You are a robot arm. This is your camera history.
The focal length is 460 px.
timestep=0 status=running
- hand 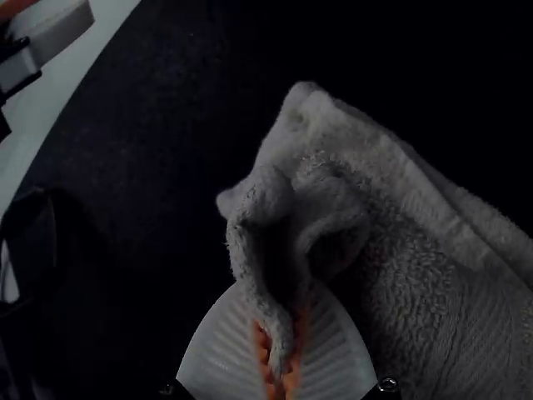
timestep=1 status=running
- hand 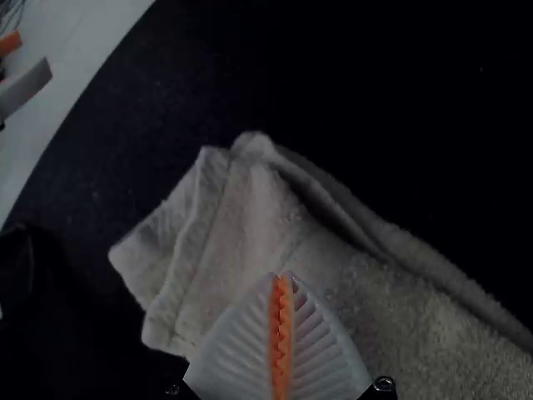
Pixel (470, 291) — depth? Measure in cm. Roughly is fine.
18cm
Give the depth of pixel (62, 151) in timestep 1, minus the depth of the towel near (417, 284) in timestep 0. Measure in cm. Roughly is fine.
26cm
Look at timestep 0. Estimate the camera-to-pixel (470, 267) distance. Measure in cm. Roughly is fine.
16cm
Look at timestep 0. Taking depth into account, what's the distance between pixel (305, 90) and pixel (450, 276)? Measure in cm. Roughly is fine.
10cm
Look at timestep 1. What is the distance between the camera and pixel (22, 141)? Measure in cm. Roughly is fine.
50cm
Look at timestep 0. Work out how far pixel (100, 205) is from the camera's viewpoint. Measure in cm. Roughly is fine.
34cm
